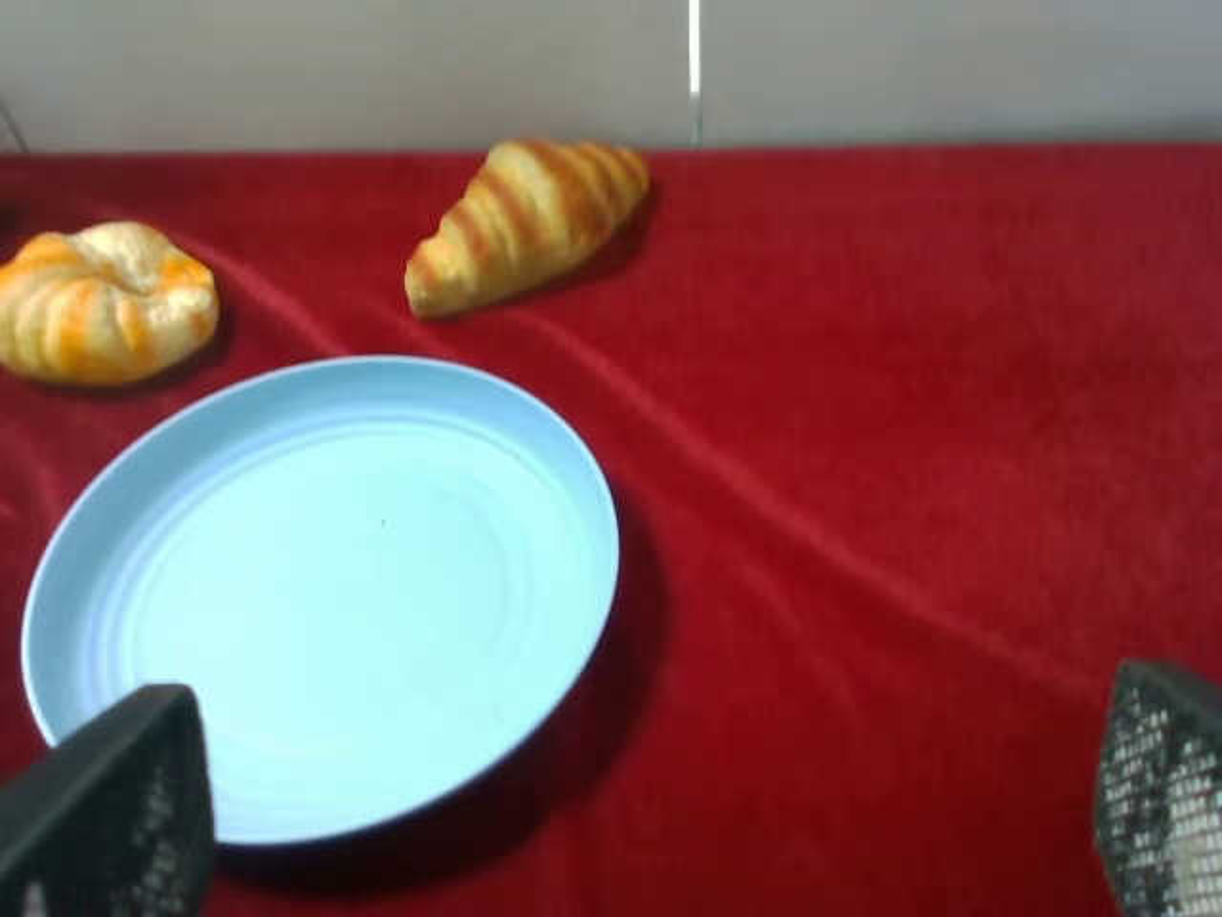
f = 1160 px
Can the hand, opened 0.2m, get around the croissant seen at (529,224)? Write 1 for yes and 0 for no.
1
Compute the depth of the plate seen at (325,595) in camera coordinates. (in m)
0.468
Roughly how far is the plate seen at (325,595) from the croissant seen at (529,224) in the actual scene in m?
0.215
